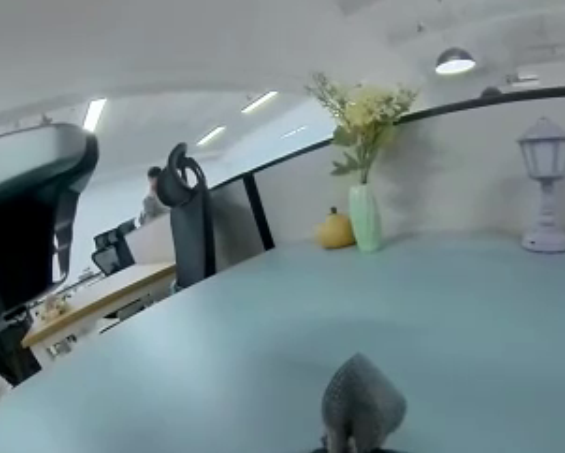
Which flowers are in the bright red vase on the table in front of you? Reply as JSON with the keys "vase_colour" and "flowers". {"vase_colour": "pale green, not bright red", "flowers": "a bunch of pale yellow flowers with green leaves"}
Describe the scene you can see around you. You are looking across a light blue-green tabletop in what looks like an office, with a vase of flowers, a small orange pumpkin-like object and a decorative lantern near its far edge. Behind it are a low partition, chairs, a wooden-topped desk and a person in the background. Lights hang from or are set along the pale ceiling, and a grey textured gripper tip shows at the bottom of the view.
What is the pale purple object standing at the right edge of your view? It is a small decorative lantern shaped like a street lamp.
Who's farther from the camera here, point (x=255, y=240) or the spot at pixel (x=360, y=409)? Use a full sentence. Looking at point (x=255, y=240) and the spot at pixel (x=360, y=409), the one further back is point (x=255, y=240).
